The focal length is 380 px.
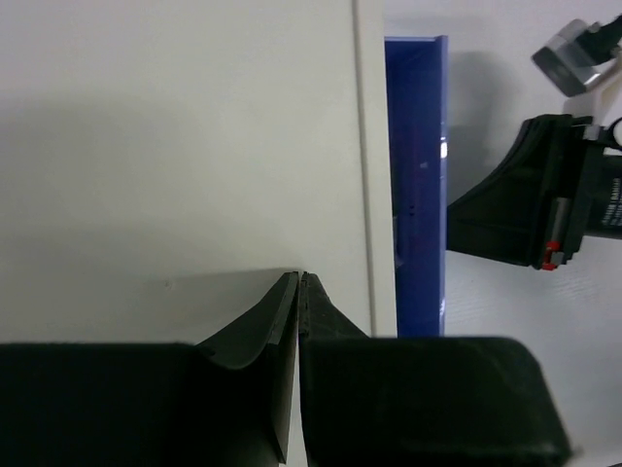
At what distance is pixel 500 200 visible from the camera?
26.3cm

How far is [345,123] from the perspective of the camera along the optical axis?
0.144 m

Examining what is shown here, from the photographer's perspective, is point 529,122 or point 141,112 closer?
point 141,112

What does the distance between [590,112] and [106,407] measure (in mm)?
289

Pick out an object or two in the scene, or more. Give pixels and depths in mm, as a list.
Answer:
- cabinet [175, 146]: 133 mm

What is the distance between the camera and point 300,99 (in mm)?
139

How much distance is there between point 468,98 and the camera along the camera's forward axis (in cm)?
31.8

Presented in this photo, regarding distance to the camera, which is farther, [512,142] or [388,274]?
[512,142]

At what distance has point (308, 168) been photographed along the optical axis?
14.4 cm

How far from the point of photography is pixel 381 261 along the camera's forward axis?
0.508ft

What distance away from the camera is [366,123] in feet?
0.474

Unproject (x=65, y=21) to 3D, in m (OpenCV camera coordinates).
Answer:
(-0.081, -0.069, 0.122)

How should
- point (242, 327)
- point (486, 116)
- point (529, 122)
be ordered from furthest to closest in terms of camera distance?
point (486, 116) → point (529, 122) → point (242, 327)

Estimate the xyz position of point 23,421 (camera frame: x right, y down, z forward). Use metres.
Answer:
(-0.023, 0.015, 0.030)

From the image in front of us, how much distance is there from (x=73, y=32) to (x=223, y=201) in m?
0.072

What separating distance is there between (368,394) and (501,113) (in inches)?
13.97

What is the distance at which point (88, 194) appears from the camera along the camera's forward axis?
0.428 feet

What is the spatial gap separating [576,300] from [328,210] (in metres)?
0.355
